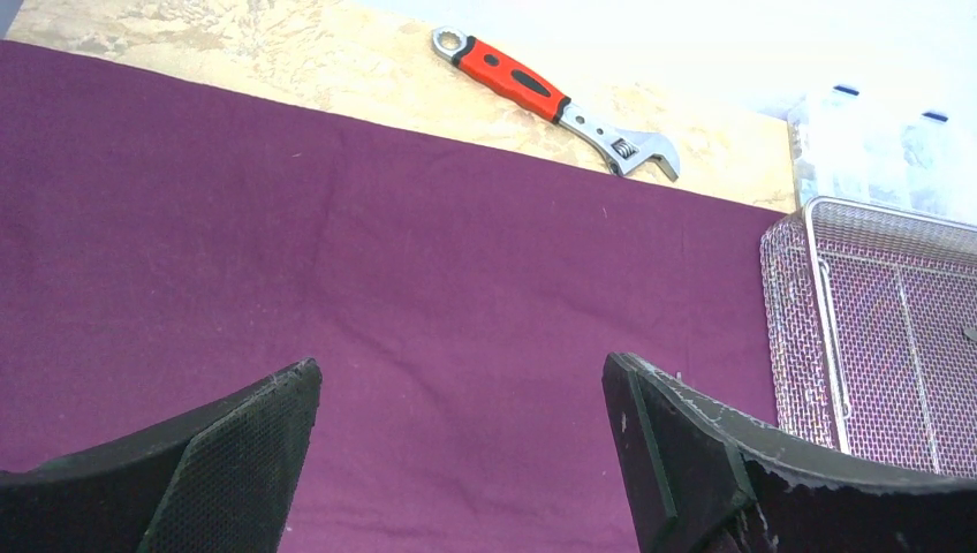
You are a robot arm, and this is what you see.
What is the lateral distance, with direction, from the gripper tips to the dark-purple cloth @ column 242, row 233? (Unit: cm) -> Roughly 17.3 centimetres to the left.
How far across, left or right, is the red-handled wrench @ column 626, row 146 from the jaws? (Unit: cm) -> 12.7 centimetres to the right, more or less.
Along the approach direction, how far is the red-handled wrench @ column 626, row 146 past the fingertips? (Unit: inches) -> Around 12.1 inches to go.
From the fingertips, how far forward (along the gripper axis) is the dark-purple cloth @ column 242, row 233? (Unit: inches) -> 7.1 inches along the approach axis.
